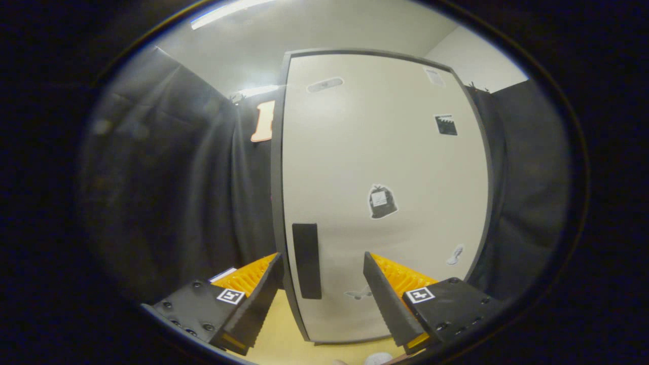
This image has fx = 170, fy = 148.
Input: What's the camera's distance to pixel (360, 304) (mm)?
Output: 202
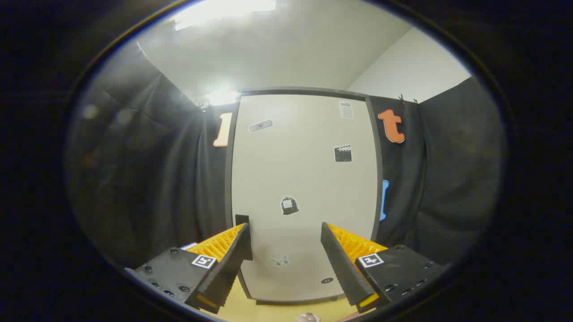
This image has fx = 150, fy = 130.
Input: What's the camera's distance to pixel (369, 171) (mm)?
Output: 310
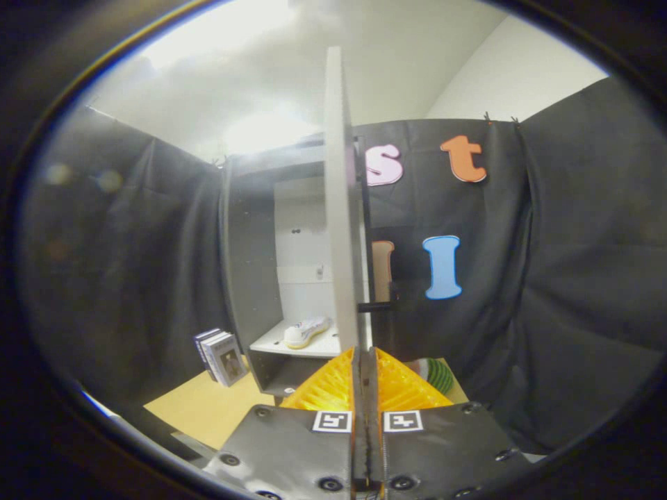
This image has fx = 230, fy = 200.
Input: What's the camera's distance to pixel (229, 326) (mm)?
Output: 1076
